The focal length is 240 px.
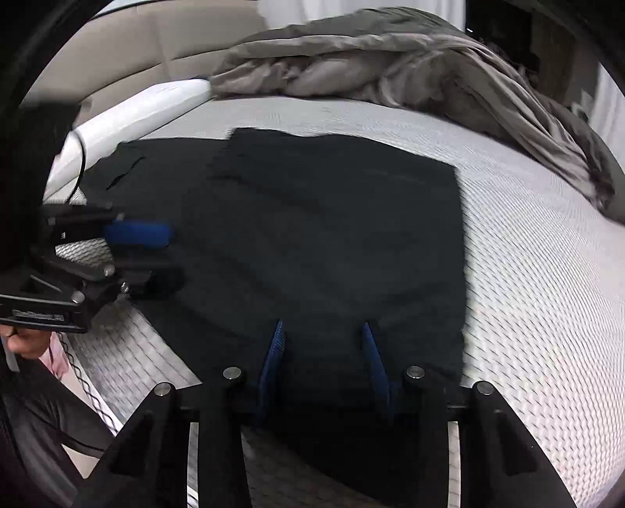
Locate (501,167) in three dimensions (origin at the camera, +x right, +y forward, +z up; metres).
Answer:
(0.405, 0.391, 0.221)

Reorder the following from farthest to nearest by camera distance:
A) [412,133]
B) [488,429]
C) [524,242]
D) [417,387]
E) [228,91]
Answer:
[228,91] → [412,133] → [524,242] → [417,387] → [488,429]

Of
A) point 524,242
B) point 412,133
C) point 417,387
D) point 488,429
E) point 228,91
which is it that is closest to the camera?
point 488,429

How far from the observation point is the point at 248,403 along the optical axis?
0.07m

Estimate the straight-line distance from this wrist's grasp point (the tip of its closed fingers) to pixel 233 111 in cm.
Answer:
71.8

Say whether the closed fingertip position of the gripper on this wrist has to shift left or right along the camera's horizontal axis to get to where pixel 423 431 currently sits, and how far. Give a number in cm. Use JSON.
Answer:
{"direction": "right", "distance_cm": 2.7}

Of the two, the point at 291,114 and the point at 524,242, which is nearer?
the point at 524,242

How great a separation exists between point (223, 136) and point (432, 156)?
0.44m

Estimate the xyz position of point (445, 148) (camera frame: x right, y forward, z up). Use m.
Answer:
(0.268, 0.420, 0.253)

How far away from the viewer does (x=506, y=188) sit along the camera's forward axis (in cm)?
33.4

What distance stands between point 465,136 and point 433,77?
22.2 cm

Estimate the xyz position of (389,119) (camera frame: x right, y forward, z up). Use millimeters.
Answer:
(179, 517, 378)

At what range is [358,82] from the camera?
0.56m

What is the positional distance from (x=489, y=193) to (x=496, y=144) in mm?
370

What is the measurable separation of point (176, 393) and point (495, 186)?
489 mm

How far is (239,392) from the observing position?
0.07 meters

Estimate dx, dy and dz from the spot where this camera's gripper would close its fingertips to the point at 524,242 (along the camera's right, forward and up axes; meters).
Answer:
(0.279, 0.112, 0.070)

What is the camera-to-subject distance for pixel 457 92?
0.49 m

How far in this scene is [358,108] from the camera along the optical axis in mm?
569

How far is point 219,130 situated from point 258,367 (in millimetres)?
591

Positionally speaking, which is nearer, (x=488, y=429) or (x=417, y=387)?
(x=488, y=429)

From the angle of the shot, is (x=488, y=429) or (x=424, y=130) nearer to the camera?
(x=488, y=429)

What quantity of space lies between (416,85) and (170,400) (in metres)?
0.83

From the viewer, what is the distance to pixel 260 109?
568mm

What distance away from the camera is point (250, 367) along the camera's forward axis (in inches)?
3.25

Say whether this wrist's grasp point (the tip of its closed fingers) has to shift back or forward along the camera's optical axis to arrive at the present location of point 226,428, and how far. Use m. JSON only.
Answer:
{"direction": "back", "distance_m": 0.078}

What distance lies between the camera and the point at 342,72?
52.6 centimetres
